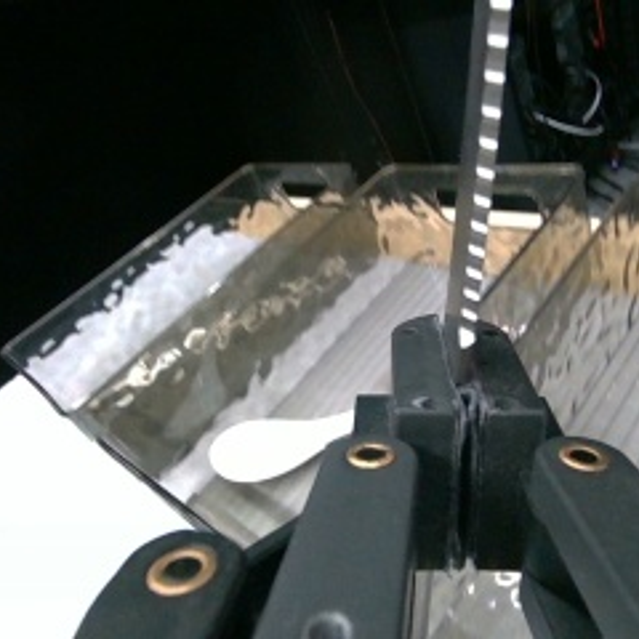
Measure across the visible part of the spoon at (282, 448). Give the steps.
Physical size ≈ 3.2 cm
Edge pixels: (280, 420), (285, 473)
Size in the image = √((285 − 280)² + (473 − 420)²) = 53 px
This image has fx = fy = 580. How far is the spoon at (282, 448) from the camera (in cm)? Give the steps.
Distance = focal length × physical size / size in the image = 580 × 3.2 / 53 = 35.0 cm
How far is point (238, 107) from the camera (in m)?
1.205
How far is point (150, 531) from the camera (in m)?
0.342
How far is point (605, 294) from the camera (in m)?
0.295
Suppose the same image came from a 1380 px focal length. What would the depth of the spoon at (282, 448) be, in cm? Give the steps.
Distance = focal length × physical size / size in the image = 1380 × 3.2 / 53 = 83.3 cm
